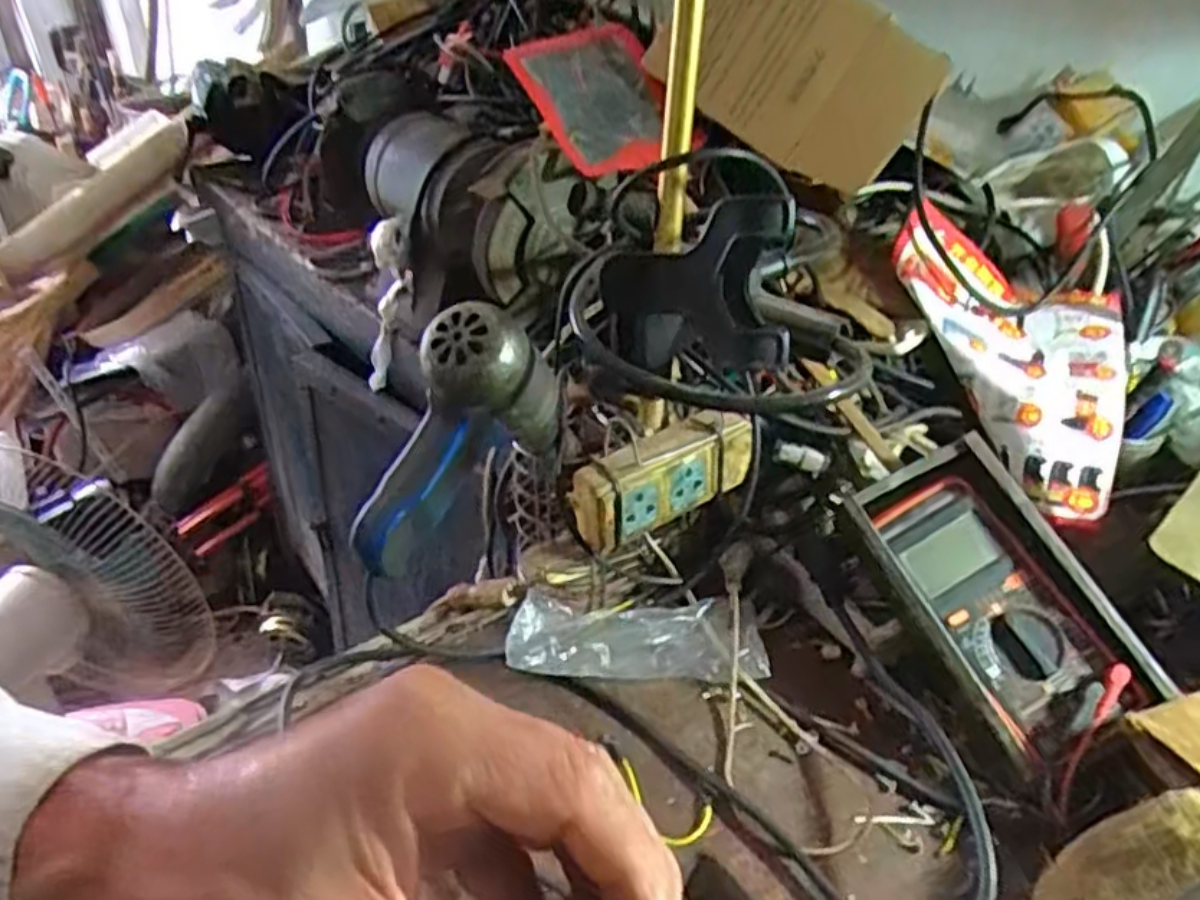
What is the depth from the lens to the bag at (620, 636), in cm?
58.9
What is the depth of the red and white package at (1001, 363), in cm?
69.3
